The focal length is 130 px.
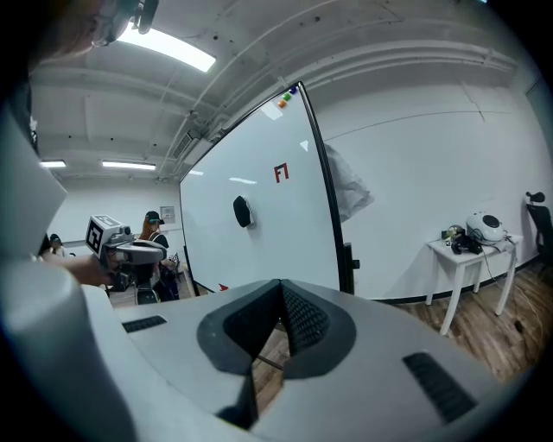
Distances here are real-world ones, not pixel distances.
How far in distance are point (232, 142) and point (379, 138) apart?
5.236 ft

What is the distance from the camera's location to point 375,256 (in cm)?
125.8

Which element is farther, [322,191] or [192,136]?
[192,136]

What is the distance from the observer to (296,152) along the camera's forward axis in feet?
1.248

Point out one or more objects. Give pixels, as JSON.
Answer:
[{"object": "person", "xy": [154, 227]}]

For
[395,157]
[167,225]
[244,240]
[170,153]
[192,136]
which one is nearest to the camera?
[244,240]

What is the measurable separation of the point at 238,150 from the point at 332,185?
0.436 m

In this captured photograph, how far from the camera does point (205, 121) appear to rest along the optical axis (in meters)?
1.918

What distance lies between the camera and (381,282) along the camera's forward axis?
1213mm

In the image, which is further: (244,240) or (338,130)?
(338,130)

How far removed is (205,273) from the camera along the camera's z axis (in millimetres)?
804

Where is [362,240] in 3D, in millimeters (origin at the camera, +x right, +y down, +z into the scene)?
(955, 257, 1338)

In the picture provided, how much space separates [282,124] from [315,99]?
1867mm

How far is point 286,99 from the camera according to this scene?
0.377 meters

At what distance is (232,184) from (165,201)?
15.037ft

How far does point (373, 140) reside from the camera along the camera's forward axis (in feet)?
3.868

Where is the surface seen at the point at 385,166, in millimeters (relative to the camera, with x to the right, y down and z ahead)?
(1171, -571, 1141)

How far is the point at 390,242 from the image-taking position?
1.157 metres
